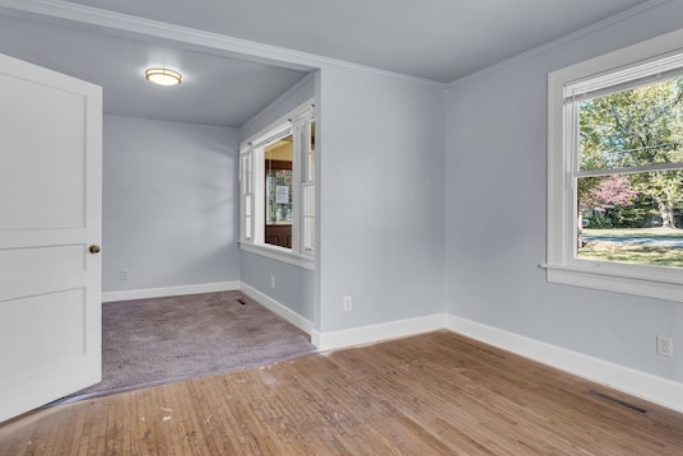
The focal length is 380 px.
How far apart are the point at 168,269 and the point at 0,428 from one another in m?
3.42

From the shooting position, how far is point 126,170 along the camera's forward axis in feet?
16.8

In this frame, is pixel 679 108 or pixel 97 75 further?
pixel 97 75

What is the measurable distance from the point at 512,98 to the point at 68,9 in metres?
3.36

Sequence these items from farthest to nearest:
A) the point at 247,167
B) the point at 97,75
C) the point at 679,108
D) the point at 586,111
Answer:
the point at 247,167 > the point at 97,75 > the point at 586,111 > the point at 679,108

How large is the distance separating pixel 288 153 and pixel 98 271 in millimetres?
4246

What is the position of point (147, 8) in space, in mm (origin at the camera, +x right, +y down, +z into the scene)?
(-1256, -1419, 2384)

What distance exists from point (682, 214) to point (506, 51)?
67.2 inches

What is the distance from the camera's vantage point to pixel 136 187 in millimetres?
5190

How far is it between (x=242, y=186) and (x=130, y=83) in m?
2.16

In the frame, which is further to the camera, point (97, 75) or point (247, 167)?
point (247, 167)

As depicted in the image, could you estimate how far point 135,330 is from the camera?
12.5ft

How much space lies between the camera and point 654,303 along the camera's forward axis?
2.53 metres

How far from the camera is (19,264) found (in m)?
2.17

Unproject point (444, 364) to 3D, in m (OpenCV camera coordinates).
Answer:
(0.80, 1.07, 3.07)

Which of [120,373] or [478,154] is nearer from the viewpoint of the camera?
[120,373]

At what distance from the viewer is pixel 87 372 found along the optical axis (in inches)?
99.2

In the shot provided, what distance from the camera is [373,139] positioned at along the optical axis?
3.56m

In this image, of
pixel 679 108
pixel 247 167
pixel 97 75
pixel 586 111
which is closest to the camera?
pixel 679 108

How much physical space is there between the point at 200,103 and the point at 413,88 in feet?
8.29

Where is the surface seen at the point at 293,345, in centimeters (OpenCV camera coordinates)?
(-43, 104, 341)

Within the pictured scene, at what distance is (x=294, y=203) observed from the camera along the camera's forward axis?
411 centimetres

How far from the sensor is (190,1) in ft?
7.64
